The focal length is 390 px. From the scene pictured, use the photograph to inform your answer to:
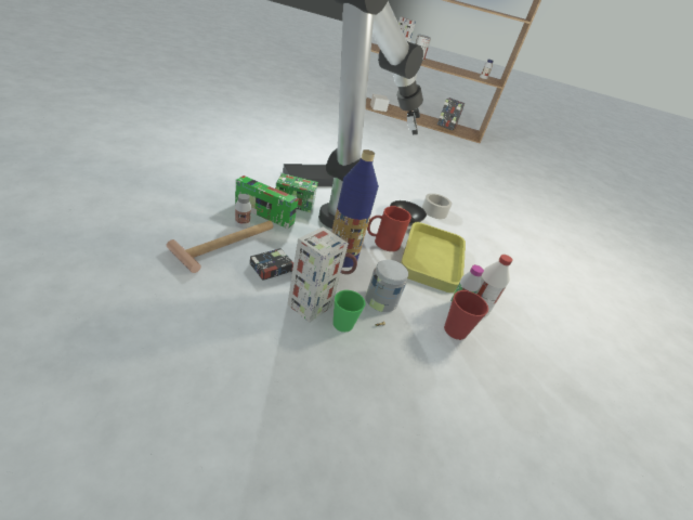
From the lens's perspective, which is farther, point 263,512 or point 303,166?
point 303,166

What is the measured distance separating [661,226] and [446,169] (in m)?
0.984

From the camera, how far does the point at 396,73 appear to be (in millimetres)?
1108

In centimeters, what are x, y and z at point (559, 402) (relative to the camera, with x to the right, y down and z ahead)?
(45.8, 30.6, 84.3)

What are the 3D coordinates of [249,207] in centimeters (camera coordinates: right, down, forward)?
(-26.5, -14.3, 107.0)

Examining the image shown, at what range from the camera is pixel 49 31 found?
2123mm

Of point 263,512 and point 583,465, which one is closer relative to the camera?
point 263,512

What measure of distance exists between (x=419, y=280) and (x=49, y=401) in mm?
821

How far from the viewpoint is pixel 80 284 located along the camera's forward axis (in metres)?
0.826

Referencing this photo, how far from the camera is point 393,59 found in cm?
104.7

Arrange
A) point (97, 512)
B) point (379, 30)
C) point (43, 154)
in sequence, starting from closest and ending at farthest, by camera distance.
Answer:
point (97, 512) < point (379, 30) < point (43, 154)

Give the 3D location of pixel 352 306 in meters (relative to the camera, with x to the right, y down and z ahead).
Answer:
(0.013, 0.104, 0.887)

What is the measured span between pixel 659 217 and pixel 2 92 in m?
2.793

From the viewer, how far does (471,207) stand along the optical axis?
150.1cm

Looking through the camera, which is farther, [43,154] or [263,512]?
[43,154]

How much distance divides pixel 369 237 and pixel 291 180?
301mm

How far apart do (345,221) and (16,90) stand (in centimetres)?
145.7

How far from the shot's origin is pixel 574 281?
1.238 m

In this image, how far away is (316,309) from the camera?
865 millimetres

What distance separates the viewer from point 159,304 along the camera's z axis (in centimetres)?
82.7

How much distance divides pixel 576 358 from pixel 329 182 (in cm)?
91.1

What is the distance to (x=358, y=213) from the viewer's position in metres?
0.950

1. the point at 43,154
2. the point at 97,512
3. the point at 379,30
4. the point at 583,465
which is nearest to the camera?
the point at 97,512
